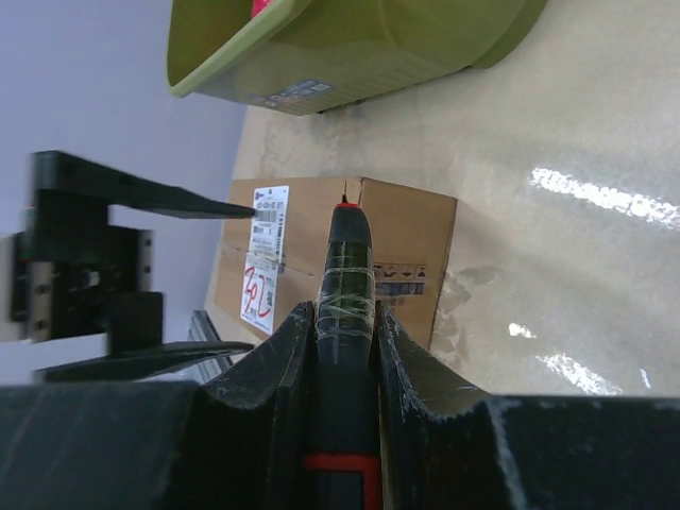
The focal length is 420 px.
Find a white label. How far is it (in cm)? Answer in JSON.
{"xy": [270, 201], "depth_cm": 37.8}
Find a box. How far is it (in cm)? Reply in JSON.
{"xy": [409, 218], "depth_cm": 29.3}
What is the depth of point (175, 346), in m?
0.270
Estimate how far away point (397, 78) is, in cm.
32.5
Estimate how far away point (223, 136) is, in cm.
73.5
